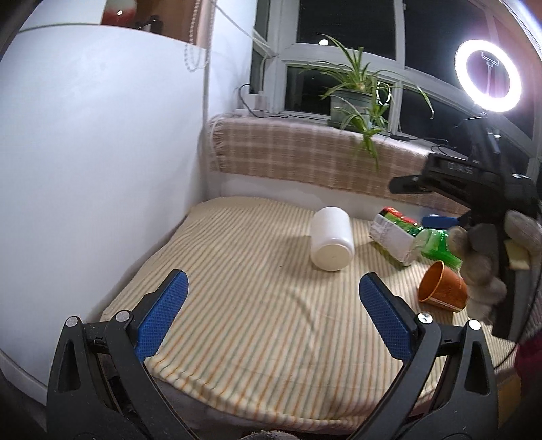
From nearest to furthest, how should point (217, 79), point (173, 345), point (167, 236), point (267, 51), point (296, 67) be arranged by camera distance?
point (173, 345), point (167, 236), point (217, 79), point (267, 51), point (296, 67)

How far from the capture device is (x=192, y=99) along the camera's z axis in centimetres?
40.6

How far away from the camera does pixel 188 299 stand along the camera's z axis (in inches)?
9.84

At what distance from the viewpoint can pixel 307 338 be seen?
0.217m

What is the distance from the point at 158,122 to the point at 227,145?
197 mm

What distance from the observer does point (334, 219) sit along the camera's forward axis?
340 mm

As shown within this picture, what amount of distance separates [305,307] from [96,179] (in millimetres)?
351

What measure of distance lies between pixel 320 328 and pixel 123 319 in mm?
232

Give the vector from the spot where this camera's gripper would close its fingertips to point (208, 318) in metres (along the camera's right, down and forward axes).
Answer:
(-0.079, 0.096, 0.099)

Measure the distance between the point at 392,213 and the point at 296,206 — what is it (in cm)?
23.8

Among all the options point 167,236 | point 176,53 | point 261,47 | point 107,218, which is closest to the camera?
point 107,218

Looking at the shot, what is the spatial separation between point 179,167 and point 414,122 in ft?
4.200

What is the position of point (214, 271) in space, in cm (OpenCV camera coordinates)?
(-8.7, 8.7, 30.4)

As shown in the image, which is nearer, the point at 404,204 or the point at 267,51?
the point at 404,204

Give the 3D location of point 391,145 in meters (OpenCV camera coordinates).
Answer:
(0.274, -0.158, 0.404)

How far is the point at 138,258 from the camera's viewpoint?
1.108 feet

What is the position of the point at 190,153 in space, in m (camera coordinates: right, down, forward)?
(-0.195, -0.146, 0.461)

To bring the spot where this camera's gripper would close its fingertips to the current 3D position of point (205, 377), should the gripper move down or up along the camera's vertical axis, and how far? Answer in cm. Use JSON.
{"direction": "down", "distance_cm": 13.6}

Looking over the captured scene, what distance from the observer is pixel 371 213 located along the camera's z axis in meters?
0.490

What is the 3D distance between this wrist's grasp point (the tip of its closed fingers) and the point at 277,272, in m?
0.193

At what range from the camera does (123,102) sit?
23.1 cm

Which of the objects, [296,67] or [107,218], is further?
[296,67]

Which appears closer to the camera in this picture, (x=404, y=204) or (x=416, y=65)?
(x=404, y=204)

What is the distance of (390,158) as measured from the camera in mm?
413

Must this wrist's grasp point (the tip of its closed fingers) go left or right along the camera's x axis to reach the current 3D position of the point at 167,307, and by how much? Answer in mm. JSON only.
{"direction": "left", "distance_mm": 48}

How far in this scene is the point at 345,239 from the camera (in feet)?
0.993

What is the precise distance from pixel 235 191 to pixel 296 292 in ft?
1.148
